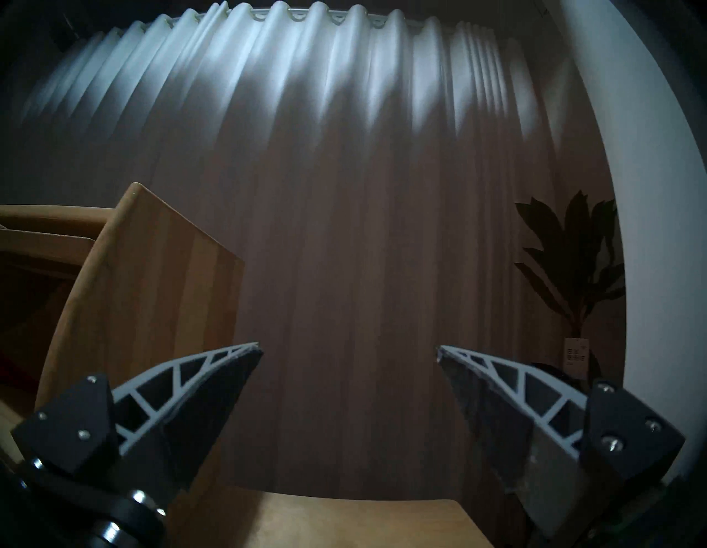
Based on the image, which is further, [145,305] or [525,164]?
[525,164]

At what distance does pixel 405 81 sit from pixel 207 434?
1573 mm

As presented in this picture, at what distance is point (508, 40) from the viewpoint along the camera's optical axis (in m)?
1.411

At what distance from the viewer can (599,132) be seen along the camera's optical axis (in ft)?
3.219

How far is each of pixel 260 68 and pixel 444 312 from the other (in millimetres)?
1459

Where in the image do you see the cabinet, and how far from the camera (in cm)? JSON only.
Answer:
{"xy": [153, 275], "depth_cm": 23.1}

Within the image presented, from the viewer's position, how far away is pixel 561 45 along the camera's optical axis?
1.174 metres

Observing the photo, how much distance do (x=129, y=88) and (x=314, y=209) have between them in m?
1.284

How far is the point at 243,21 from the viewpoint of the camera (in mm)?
1304

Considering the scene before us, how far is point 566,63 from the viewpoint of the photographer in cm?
115.4

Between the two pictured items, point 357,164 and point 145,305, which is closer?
point 145,305

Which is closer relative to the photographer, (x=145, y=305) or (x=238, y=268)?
(x=145, y=305)

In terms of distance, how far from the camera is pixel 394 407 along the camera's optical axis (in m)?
0.926

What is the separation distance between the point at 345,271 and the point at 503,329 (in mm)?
658

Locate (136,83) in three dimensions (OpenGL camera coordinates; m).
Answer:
(-1.153, 1.019, -1.164)

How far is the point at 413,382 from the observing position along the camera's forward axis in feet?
3.108

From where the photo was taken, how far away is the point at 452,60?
1.336 metres

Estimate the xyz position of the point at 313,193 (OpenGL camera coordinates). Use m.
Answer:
(-0.148, 0.325, -1.105)
